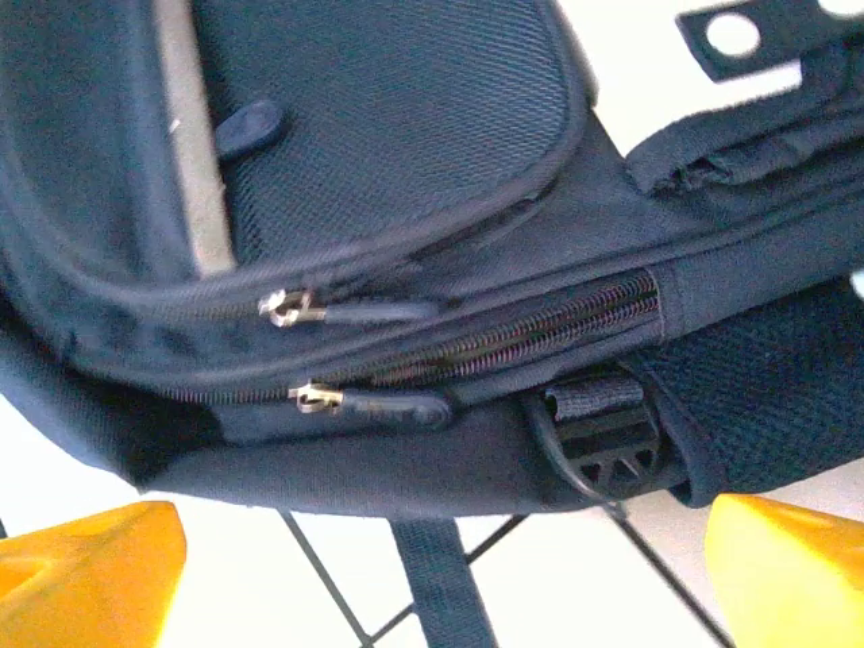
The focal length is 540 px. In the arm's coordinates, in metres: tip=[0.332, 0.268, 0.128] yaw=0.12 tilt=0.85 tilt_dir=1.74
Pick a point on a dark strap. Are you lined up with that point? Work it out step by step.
Dark strap: at (439, 581)
Where the gripper would land, going straight down: (462, 537)
Error right in the image ≈ -0.009 m
Error up in the image ≈ -0.014 m
Image right, in the arm's axes = (cos(yaw), sin(yaw)) = (cos(0.12), sin(0.12)) = (0.993, 0.120)
Image up, in the arm's axes = (-sin(yaw), cos(yaw)) = (-0.120, 0.993)
Move = error right × image right + error up × image up = -0.009 × (0.993, 0.120) + (-0.014) × (-0.120, 0.993) = (-0.007, -0.015) m
New position = tip + move = (0.332, 0.268) + (-0.007, -0.015) = (0.325, 0.253) m
Distance to move = √((-0.007)² + (-0.015)²) = 0.017 m
Lined up (within 0.02 m)? 0.017 < 0.02, so yes
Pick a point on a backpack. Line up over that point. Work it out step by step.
Backpack: at (392, 162)
Where the gripper would land, going straight down: (462, 537)
Error right in the image ≈ -0.013 m
Error up in the image ≈ 0.092 m
Image right, in the arm's axes = (cos(yaw), sin(yaw)) = (cos(0.12), sin(0.12)) = (0.993, 0.120)
Image up, in the arm's axes = (-sin(yaw), cos(yaw)) = (-0.120, 0.993)
Move = error right × image right + error up × image up = -0.013 × (0.993, 0.120) + 0.092 × (-0.120, 0.993) = (-0.024, 0.090) m
New position = tip + move = (0.332, 0.268) + (-0.024, 0.090) = (0.308, 0.358) m
Distance to move = √((-0.024)² + 0.090²) = 0.093 m
Lined up already (within 0.02 m)? 0.093 ≥ 0.02, so no
